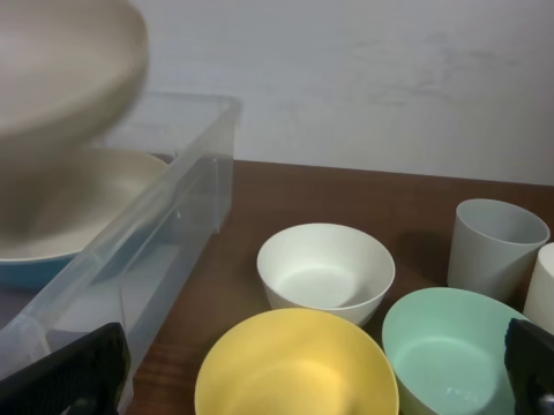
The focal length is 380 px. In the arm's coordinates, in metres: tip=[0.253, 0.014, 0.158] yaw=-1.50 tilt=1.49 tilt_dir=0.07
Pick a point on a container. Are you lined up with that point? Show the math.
Container: pixel (118, 286)
Spot straight below the gripper: below the image
Gap right in the image ≈ -0.106 m
Gap up in the image ≈ 0.098 m
Image right, in the arm's axes = (cos(yaw), sin(yaw)) = (cos(-1.50), sin(-1.50)) = (0.071, -0.997)
Image up, in the arm's axes = (-sin(yaw), cos(yaw)) = (0.997, 0.071)
Move = gap right × image right + gap up × image up = -0.106 × (0.071, -0.997) + 0.098 × (0.997, 0.071) = (0.090, 0.113) m
Goal = tip + move = (0.253, 0.014) + (0.090, 0.113) = (0.343, 0.127) m
Distance to move = √(0.090² + 0.113²) = 0.144 m
Lined up (within 0.02 m)? 0.144 ≥ 0.02, so no
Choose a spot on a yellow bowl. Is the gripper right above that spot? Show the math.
Yellow bowl: pixel (294, 363)
Spot straight below the gripper: below the image
Gap right in the image ≈ -0.002 m
Gap up in the image ≈ 0.120 m
Image right, in the arm's axes = (cos(yaw), sin(yaw)) = (cos(-1.50), sin(-1.50)) = (0.071, -0.997)
Image up, in the arm's axes = (-sin(yaw), cos(yaw)) = (0.997, 0.071)
Move = gap right × image right + gap up × image up = -0.002 × (0.071, -0.997) + 0.120 × (0.997, 0.071) = (0.119, 0.011) m
Goal = tip + move = (0.253, 0.014) + (0.119, 0.011) = (0.372, 0.025) m
Distance to move = √(0.119² + 0.011²) = 0.120 m
Lined up (within 0.02 m)? 0.120 ≥ 0.02, so no
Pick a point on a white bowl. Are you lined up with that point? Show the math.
White bowl: pixel (326, 265)
Spot straight below the gripper: below the image
Gap right in the image ≈ 0.025 m
Gap up in the image ≈ 0.237 m
Image right, in the arm's axes = (cos(yaw), sin(yaw)) = (cos(-1.50), sin(-1.50)) = (0.071, -0.997)
Image up, in the arm's axes = (-sin(yaw), cos(yaw)) = (0.997, 0.071)
Move = gap right × image right + gap up × image up = 0.025 × (0.071, -0.997) + 0.237 × (0.997, 0.071) = (0.238, -0.008) m
Goal = tip + move = (0.253, 0.014) + (0.238, -0.008) = (0.491, 0.006) m
Distance to move = √(0.238² + (-0.008)²) = 0.238 m
Lined up (within 0.02 m)? 0.238 ≥ 0.02, so no
